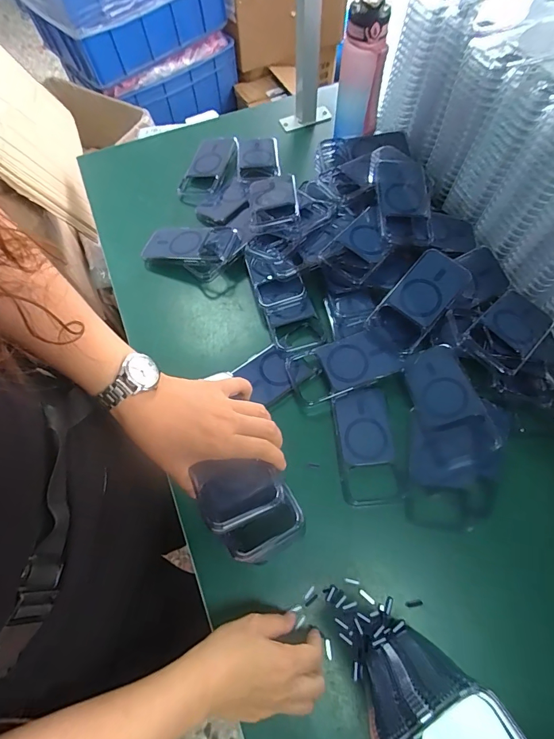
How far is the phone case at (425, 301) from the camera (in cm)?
53.4
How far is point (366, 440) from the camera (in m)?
0.499
